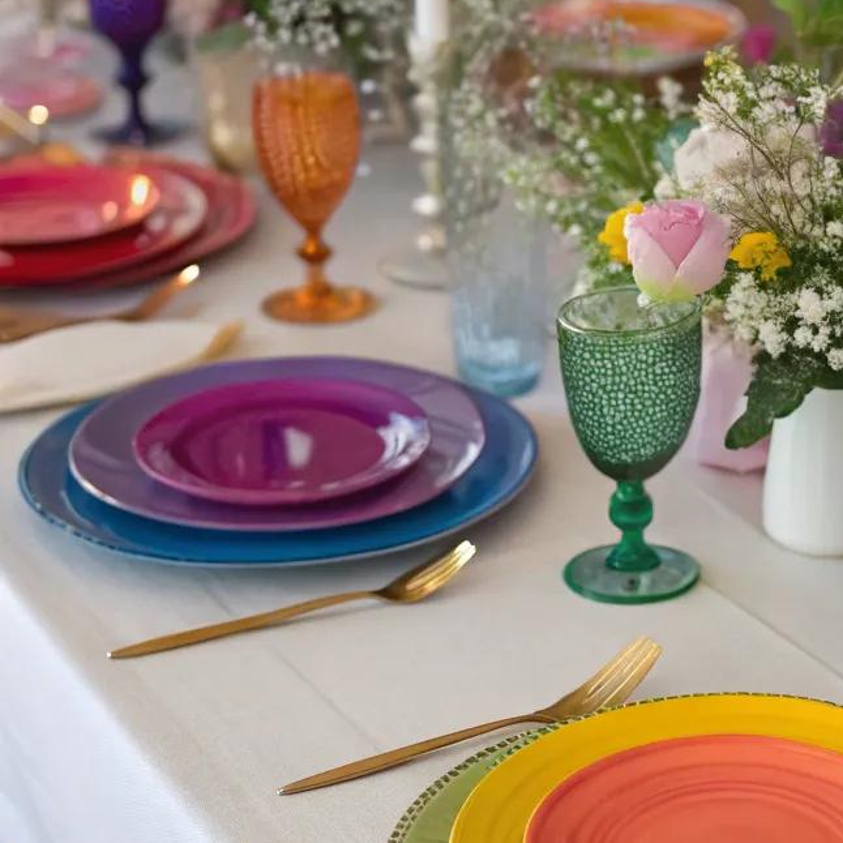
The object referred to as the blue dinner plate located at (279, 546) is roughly 27 cm long.
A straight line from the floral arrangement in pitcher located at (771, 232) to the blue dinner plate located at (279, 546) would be 33 cm long.
